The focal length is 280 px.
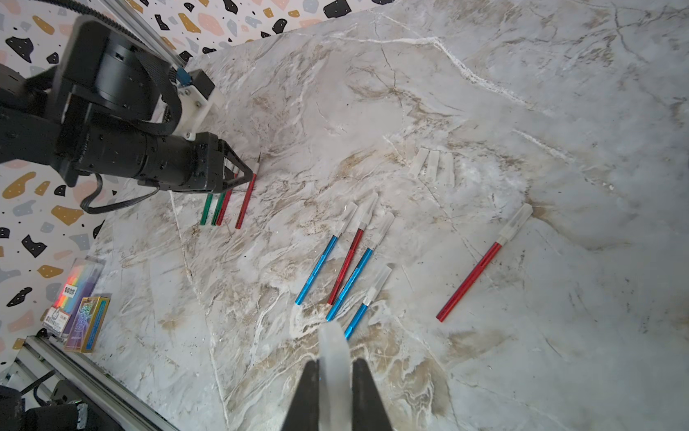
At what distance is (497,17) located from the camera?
1.323 feet

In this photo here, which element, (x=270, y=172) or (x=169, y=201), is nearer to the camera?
(x=270, y=172)

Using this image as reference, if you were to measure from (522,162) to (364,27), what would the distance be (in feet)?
1.227

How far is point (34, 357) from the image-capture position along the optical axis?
53.3 cm

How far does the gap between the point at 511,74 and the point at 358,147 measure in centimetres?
21.3

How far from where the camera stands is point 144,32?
0.714 meters

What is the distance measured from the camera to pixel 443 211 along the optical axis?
1.071 feet

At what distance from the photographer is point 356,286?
0.331 metres

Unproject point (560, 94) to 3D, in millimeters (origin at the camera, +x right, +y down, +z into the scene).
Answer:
(247, -129, 325)

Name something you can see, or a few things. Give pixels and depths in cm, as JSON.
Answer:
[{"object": "cloudy white cap", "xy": [333, 391], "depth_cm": 8.5}, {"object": "lone capped red knife", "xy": [474, 278], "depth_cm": 28.1}]

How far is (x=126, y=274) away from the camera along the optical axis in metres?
0.518

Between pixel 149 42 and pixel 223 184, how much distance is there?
25.41 inches

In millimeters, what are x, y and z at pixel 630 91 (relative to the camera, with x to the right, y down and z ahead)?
(298, -120, 298)

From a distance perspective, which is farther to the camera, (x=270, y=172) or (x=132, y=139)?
(x=270, y=172)

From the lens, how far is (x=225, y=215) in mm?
470

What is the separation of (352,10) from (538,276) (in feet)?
1.837

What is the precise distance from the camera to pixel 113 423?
38.6cm

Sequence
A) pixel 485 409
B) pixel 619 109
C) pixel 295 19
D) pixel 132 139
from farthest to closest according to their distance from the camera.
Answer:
pixel 295 19, pixel 619 109, pixel 132 139, pixel 485 409
